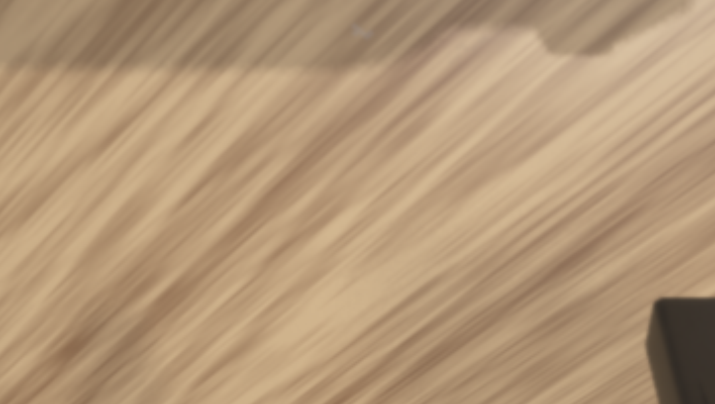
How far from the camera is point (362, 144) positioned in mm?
138

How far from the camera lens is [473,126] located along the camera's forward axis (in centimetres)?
13.6

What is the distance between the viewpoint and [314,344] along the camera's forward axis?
162mm

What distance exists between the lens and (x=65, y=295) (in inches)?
6.20

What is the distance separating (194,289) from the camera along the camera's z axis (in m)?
0.156
